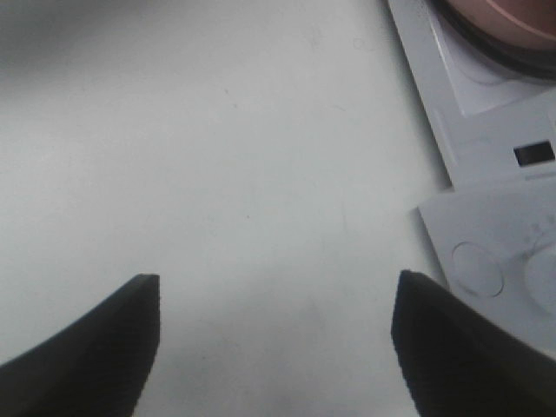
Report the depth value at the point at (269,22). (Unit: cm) 28.3
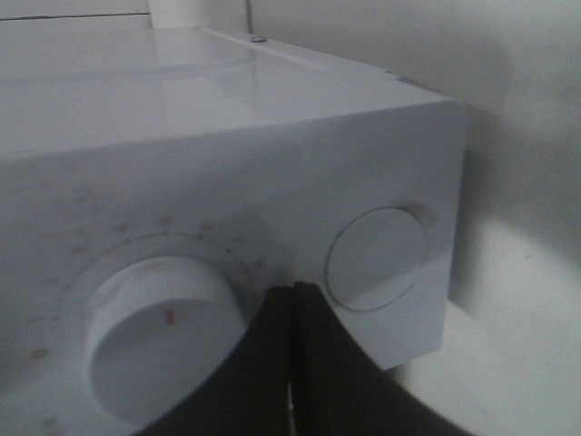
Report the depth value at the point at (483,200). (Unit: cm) 15.3
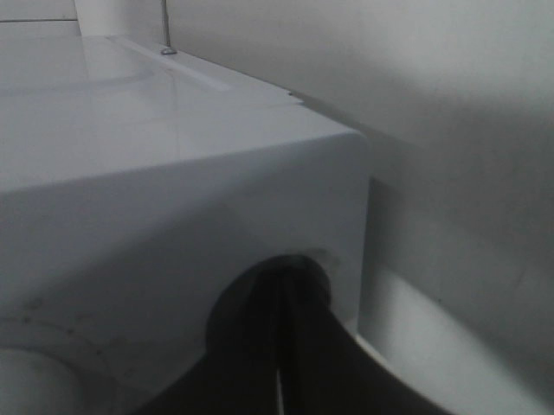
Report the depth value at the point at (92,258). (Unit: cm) 8.1
